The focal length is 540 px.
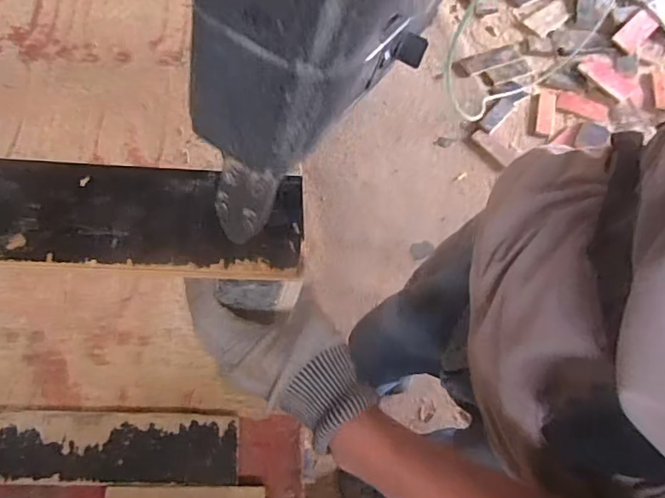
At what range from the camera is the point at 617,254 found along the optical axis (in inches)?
15.10

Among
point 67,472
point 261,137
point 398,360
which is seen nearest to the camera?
point 261,137

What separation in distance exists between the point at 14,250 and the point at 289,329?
0.201 metres

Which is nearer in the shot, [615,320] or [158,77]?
[615,320]

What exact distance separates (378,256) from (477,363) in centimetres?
103.7

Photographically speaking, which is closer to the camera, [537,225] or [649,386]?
[649,386]

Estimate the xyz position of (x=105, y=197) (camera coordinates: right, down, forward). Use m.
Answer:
(-0.160, -0.035, 0.363)

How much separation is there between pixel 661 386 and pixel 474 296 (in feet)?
0.720

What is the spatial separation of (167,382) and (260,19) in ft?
1.960

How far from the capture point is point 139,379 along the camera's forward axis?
681 mm

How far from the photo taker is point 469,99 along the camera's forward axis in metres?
1.836

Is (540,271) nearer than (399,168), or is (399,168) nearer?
(540,271)

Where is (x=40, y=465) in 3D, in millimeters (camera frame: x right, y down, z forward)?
(-351, 260, 602)

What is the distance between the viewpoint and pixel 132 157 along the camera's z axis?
0.828 metres

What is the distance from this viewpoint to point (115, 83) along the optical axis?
0.880 m

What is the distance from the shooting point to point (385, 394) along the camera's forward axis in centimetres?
129.4

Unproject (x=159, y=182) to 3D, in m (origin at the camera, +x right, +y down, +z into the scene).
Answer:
(-0.125, -0.047, 0.377)

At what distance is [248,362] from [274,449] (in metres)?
0.326

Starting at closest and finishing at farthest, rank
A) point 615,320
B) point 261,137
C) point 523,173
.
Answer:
1. point 261,137
2. point 615,320
3. point 523,173

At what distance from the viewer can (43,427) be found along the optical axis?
620mm

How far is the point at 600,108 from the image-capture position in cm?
186.9

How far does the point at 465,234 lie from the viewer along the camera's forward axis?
621 mm

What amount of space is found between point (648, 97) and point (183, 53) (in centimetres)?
159.9
